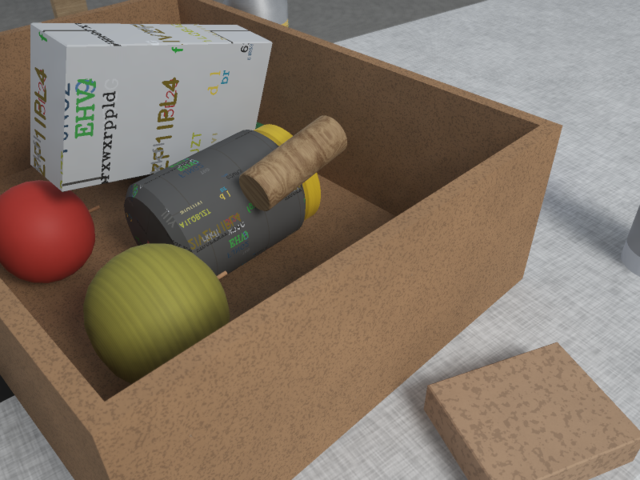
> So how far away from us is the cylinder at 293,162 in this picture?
37.5 cm
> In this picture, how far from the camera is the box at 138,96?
37.2 cm
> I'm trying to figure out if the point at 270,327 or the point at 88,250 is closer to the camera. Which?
the point at 270,327
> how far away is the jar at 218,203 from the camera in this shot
37.7 cm
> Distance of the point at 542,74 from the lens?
71.7 cm
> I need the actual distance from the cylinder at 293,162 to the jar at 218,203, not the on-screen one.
5.3 cm
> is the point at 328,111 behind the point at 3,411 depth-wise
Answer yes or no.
yes
